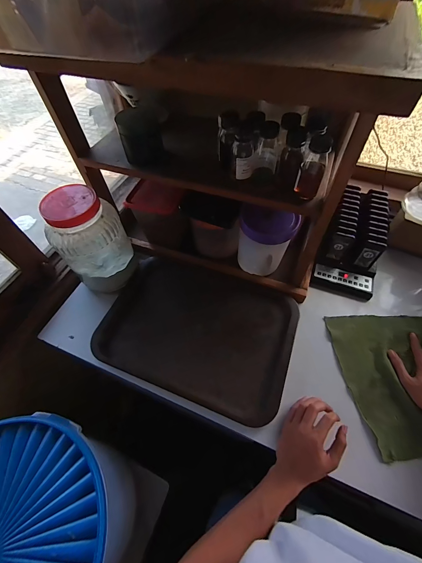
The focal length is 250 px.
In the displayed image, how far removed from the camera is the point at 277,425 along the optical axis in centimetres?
46.8

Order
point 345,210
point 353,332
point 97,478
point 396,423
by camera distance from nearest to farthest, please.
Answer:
point 97,478, point 396,423, point 353,332, point 345,210

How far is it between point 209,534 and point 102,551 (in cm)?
14.9

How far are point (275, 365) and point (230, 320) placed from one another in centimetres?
13.8

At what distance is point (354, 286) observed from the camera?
0.609m

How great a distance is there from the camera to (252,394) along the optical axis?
1.669 ft

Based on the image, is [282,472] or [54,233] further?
[54,233]

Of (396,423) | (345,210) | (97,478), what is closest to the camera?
(97,478)

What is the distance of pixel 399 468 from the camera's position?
0.433 meters

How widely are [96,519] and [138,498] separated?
0.945 feet

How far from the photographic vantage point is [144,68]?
32.7 centimetres

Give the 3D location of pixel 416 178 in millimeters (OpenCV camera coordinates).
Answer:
(573, -287, 686)

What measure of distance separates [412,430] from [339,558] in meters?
0.296

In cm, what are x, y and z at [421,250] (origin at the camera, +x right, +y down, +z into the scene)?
(56.1, -8.2, 66.0)

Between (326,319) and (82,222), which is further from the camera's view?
(326,319)

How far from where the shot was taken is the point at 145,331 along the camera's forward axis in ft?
1.852

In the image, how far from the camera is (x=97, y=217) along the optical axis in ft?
1.696

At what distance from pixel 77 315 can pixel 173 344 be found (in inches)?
10.38

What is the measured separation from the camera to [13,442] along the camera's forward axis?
1.390ft

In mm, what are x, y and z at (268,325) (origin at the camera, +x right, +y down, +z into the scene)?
(133, 102, 580)

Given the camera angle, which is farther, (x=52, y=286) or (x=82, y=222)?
(x=52, y=286)

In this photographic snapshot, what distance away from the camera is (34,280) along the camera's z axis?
622mm

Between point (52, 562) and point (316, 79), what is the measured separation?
27.72 inches
